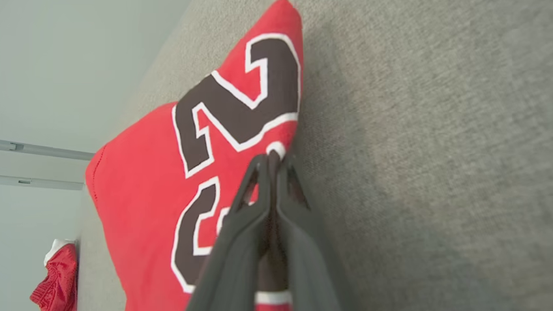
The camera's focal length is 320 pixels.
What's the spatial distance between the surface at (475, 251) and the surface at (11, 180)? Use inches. 51.4
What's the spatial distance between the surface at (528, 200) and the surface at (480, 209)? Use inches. 0.5
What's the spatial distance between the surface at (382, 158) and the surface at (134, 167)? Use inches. 6.3
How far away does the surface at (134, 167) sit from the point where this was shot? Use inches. 8.2
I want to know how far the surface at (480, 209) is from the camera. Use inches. 3.8
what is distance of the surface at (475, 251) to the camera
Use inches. 3.8
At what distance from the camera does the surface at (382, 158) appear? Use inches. 4.8
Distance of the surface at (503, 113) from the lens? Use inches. 3.8
